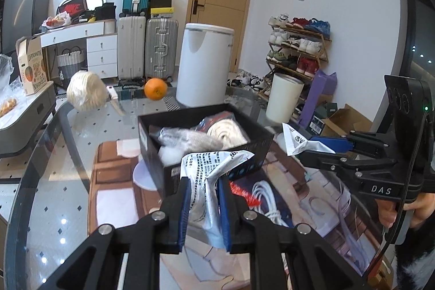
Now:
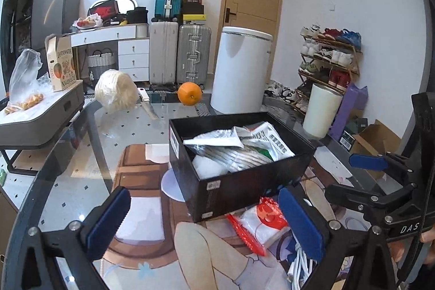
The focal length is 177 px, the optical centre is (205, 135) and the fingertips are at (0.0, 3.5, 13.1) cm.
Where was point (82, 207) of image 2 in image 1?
[64, 208]
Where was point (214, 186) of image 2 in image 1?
[177, 171]
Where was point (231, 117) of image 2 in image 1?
[193, 110]
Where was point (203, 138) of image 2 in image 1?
[167, 130]
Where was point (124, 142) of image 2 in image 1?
[96, 141]
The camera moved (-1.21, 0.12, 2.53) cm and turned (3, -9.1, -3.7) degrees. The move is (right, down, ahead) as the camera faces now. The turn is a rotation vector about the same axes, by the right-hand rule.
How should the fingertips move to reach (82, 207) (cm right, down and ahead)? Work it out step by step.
Same point in image 1: (64, 208)
Lens distortion: too large to triangulate
Estimated depth ~ 17.7 cm
Right of the camera ~ -16.2 cm
Down from the camera ~ 9.4 cm
From the fingertips = (right, down, depth) - fingertips = (-16.2, 9.4, 17.7) - (0.0, 3.5, 13.1) = (-16.2, 5.9, 4.6) cm
Would closing now pinch that exact spot? no
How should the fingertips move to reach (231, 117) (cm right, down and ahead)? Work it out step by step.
Same point in image 1: (193, 110)
Lens distortion: small
Without the rotation = (193, 110) rotated by (-3, 9.1, 3.7) degrees = (222, 120)
Disparity in x = 222 - 231 = -9 px, too small to triangulate
Estimated depth ~ 27.1 cm
Right of the camera ~ 4.1 cm
Down from the camera ~ -2.9 cm
From the fingertips = (right, down, depth) - fingertips = (4.1, -2.9, 27.1) - (0.0, 3.5, 13.1) = (4.1, -6.4, 14.0) cm
Would closing now pinch that exact spot? no
